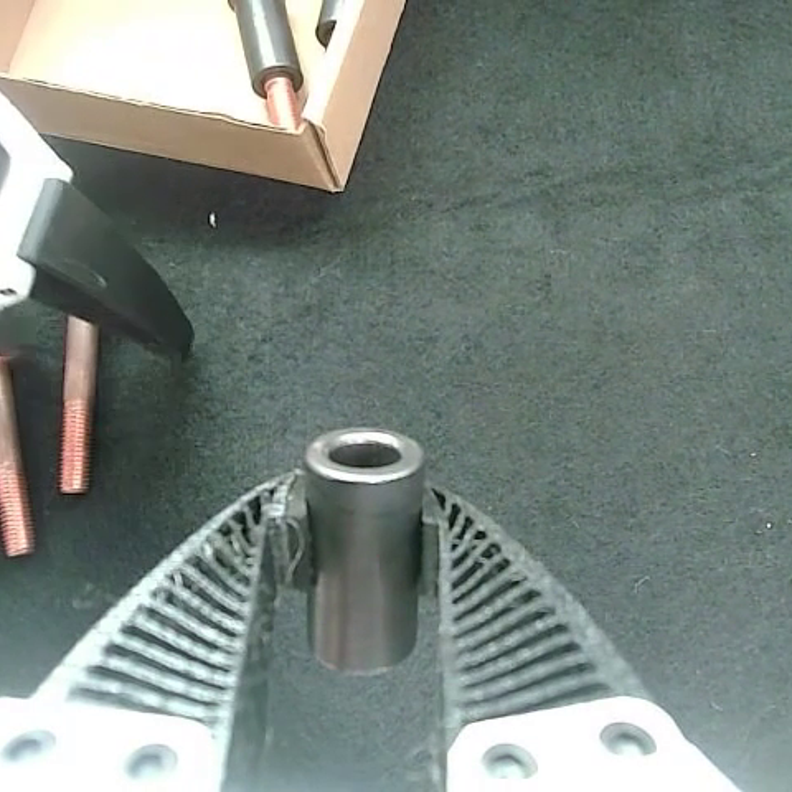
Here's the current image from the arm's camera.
[request] Can you estimate how wide the dark sleeve actually is? Tell me briefly.
[reply] The true width of the dark sleeve is 1.8cm.
[request] The dark sleeve length? Tell me briefly.
[reply] Based on the photo, the length of the dark sleeve is estimated at 4.2cm.
[request] I'd like the distance from the camera to the dark sleeve. Tell me briefly.
[reply] The estimated depth of the dark sleeve from the camera is 12.2cm.
